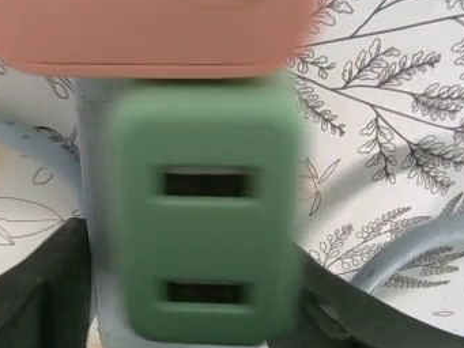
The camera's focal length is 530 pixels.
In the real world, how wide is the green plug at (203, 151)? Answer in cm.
2.6 centimeters
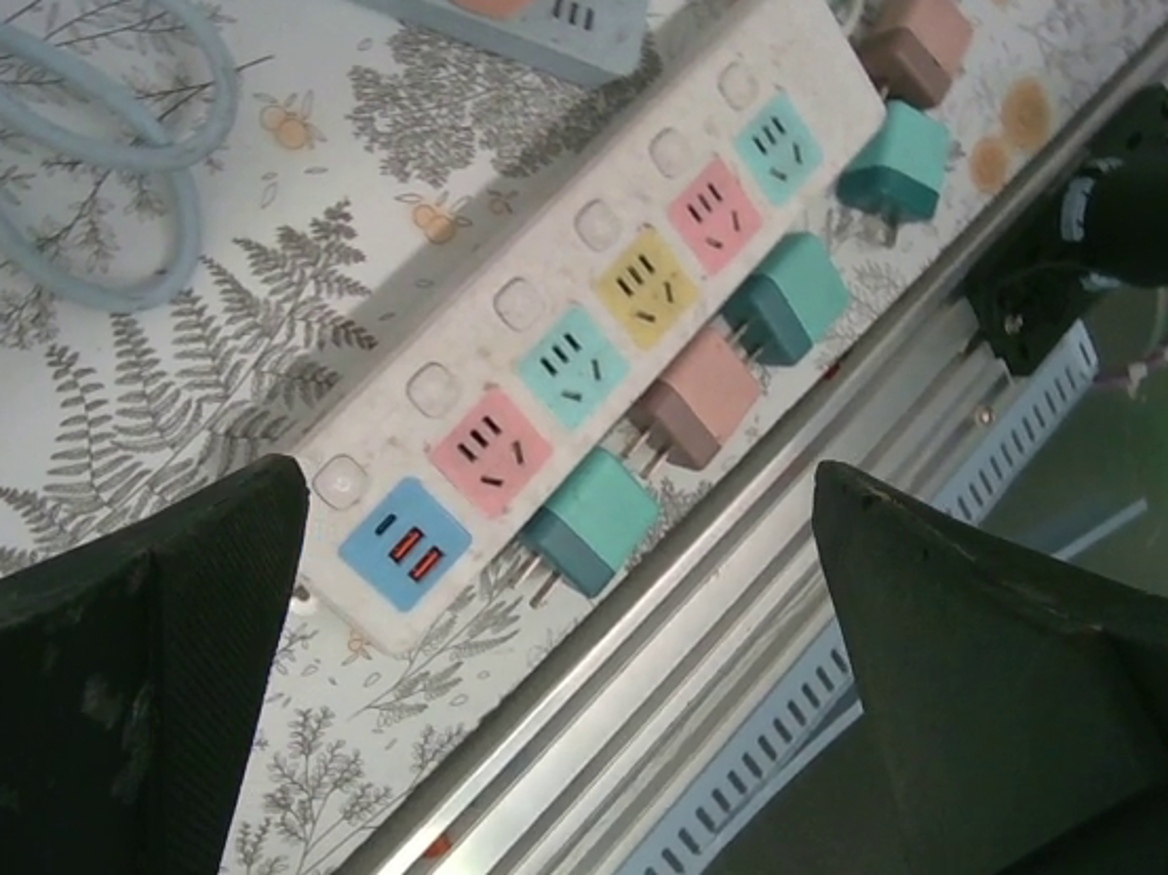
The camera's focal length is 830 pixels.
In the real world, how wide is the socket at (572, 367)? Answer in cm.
3.4 centimeters
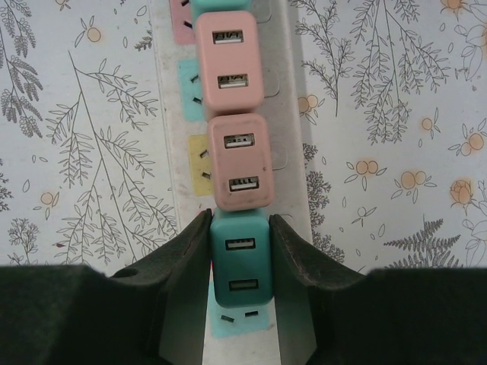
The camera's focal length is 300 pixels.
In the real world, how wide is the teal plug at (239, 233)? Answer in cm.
2.4 centimeters
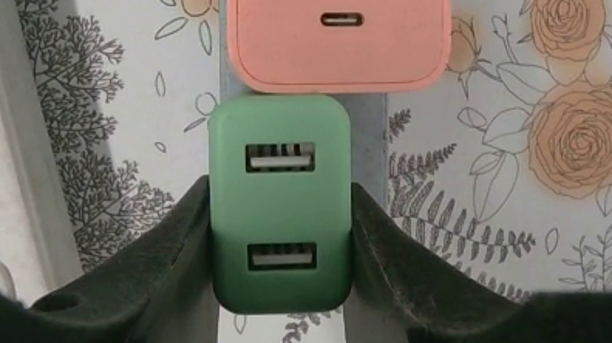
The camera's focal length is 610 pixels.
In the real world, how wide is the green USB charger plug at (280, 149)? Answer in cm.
2.6 centimeters
